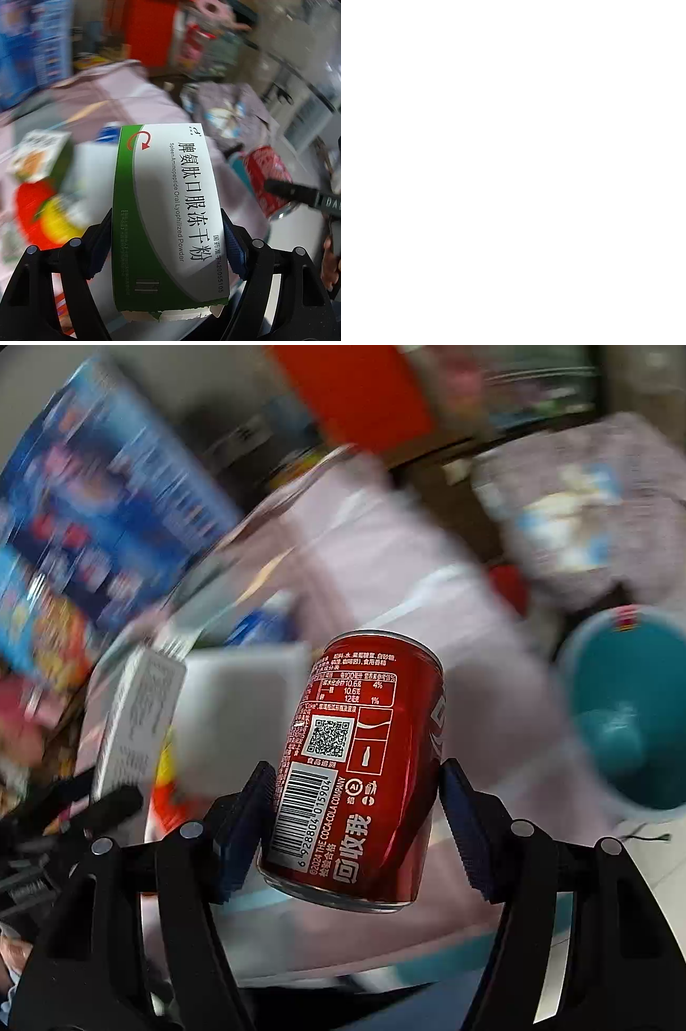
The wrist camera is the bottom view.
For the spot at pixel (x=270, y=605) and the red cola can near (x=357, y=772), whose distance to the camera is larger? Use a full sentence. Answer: In this photo, of the spot at pixel (x=270, y=605) and the red cola can near (x=357, y=772), the more distant one is the spot at pixel (x=270, y=605).
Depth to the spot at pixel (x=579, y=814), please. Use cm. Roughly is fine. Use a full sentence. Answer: The distance from the camera to the spot at pixel (x=579, y=814) is 16 cm.
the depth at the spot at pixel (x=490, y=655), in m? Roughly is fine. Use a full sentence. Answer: Measured from the camera, the spot at pixel (x=490, y=655) is 0.23 m away.
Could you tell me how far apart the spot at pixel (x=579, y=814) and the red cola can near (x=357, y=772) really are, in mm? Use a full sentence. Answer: Measured point to point, the spot at pixel (x=579, y=814) and the red cola can near (x=357, y=772) are 178 mm apart.
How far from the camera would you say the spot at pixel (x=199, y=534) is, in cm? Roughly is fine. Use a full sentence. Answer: The z-distance from the camera to the spot at pixel (x=199, y=534) is 51 cm.
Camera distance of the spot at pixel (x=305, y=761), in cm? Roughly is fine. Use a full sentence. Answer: The camera sees the spot at pixel (x=305, y=761) at a depth of 10 cm.
